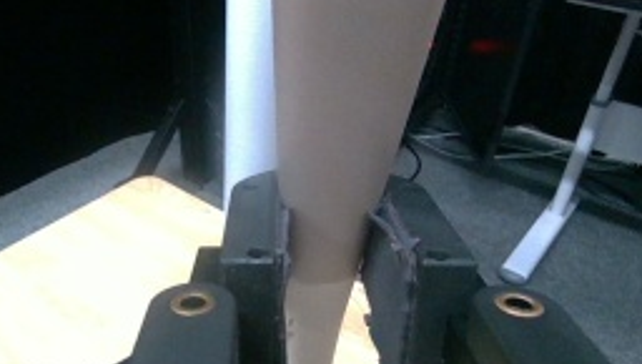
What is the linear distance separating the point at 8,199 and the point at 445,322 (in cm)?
174.3

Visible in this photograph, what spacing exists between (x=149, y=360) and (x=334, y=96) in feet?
0.135

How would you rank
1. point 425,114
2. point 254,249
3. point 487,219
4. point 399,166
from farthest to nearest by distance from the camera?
point 425,114 > point 399,166 > point 487,219 > point 254,249

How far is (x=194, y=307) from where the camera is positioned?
0.071 m

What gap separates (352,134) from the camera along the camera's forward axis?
0.258ft

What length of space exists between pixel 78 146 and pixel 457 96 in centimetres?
134.5

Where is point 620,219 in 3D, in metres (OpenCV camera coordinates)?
(0.915, 0.117, 1.760)

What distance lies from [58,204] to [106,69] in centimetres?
42.7

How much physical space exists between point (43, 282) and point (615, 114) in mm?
1481

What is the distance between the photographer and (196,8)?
55.10 inches

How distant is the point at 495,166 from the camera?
196.4cm

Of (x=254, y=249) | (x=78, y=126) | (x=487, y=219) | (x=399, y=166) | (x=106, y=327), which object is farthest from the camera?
(x=399, y=166)

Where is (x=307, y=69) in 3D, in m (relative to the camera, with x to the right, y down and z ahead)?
(-0.002, -0.015, 0.073)

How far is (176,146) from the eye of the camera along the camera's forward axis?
1874 millimetres

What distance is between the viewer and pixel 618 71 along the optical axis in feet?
4.763

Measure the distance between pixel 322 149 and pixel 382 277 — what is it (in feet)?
0.077

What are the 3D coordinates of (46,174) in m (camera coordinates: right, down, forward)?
(-0.818, -0.023, 1.554)

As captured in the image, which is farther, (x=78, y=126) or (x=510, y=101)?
(x=510, y=101)

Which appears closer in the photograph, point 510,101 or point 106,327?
point 106,327

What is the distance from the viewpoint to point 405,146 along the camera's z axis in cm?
205.5

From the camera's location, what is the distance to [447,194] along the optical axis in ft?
5.930

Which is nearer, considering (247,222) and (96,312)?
(247,222)

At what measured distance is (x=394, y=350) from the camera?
8.3 cm
